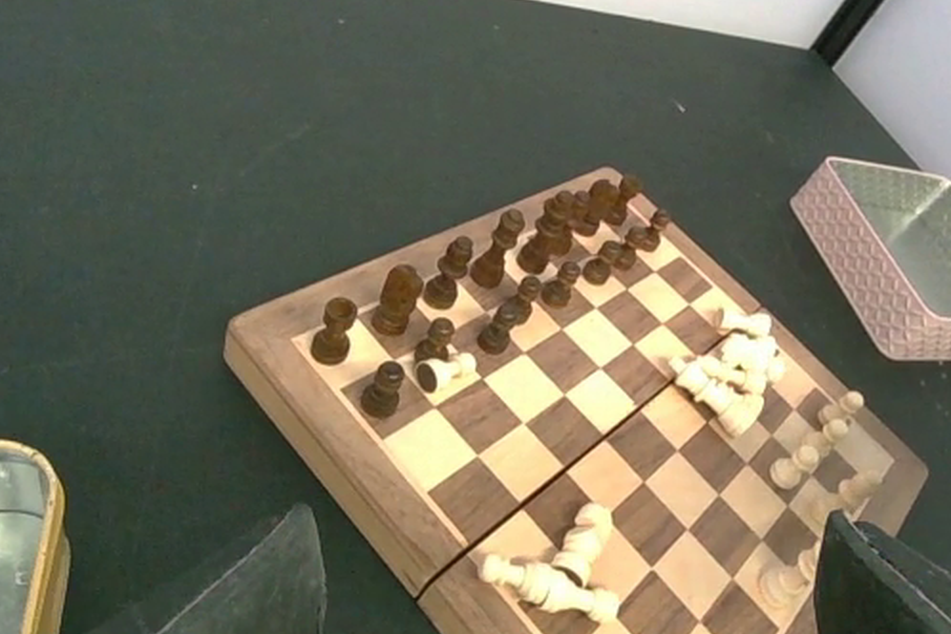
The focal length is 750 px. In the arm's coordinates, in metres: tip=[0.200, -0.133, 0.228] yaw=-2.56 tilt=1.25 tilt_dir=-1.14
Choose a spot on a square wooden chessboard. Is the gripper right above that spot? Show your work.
Square wooden chessboard: pixel (486, 466)
Spot straight below the gripper: below the picture
Offset right in the picture ~ 0.043 m
Offset up in the picture ~ 0.136 m
Picture right, in the arm's axes = (cos(yaw), sin(yaw)) = (cos(-2.56), sin(-2.56)) = (-0.836, -0.549)
Picture up, in the arm's axes = (-sin(yaw), cos(yaw)) = (0.549, -0.836)
Move = offset right * picture right + offset up * picture up = 0.043 * (-0.836, -0.549) + 0.136 * (0.549, -0.836) = (0.039, -0.137) m
New position = tip + move = (0.200, -0.133) + (0.039, -0.137) = (0.239, -0.270) m
Distance to move = sqrt(0.039**2 + (-0.137)**2) = 0.142 m
Lined up (within 0.02 m)? 0.142 >= 0.02, so no
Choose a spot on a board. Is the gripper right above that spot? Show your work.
Board: pixel (426, 478)
Spot straight below the gripper: below the picture
Offset right in the picture ~ 0.018 m
Offset up in the picture ~ 0.124 m
Picture right, in the arm's axes = (cos(yaw), sin(yaw)) = (cos(-2.56), sin(-2.56)) = (-0.836, -0.549)
Picture up, in the arm's axes = (-sin(yaw), cos(yaw)) = (0.549, -0.836)
Move = offset right * picture right + offset up * picture up = 0.018 * (-0.836, -0.549) + 0.124 * (0.549, -0.836) = (0.053, -0.114) m
New position = tip + move = (0.200, -0.133) + (0.053, -0.114) = (0.253, -0.247) m
Distance to move = sqrt(0.053**2 + (-0.114)**2) = 0.126 m
Lined up (within 0.02 m)? 0.126 >= 0.02, so no
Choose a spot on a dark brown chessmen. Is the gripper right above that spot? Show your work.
Dark brown chessmen: pixel (329, 344)
Spot straight below the gripper: below the picture
Offset right in the picture ~ -0.037 m
Offset up in the picture ~ 0.170 m
Picture right, in the arm's axes = (cos(yaw), sin(yaw)) = (cos(-2.56), sin(-2.56)) = (-0.836, -0.549)
Picture up, in the arm's axes = (-sin(yaw), cos(yaw)) = (0.549, -0.836)
Move = offset right * picture right + offset up * picture up = -0.037 * (-0.836, -0.549) + 0.170 * (0.549, -0.836) = (0.124, -0.122) m
New position = tip + move = (0.200, -0.133) + (0.124, -0.122) = (0.324, -0.255) m
Distance to move = sqrt(0.124**2 + (-0.122)**2) = 0.174 m
Lined up (within 0.02 m)? 0.174 >= 0.02, so no
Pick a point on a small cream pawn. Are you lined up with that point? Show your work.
Small cream pawn: pixel (759, 323)
Spot straight below the gripper: below the picture
Offset right in the picture ~ 0.197 m
Offset up in the picture ~ 0.263 m
Picture right, in the arm's axes = (cos(yaw), sin(yaw)) = (cos(-2.56), sin(-2.56)) = (-0.836, -0.549)
Picture up, in the arm's axes = (-sin(yaw), cos(yaw)) = (0.549, -0.836)
Move = offset right * picture right + offset up * picture up = 0.197 * (-0.836, -0.549) + 0.263 * (0.549, -0.836) = (-0.020, -0.328) m
New position = tip + move = (0.200, -0.133) + (-0.020, -0.328) = (0.180, -0.461) m
Distance to move = sqrt((-0.020)**2 + (-0.328)**2) = 0.329 m
Lined up (within 0.02 m)? 0.329 >= 0.02, so no
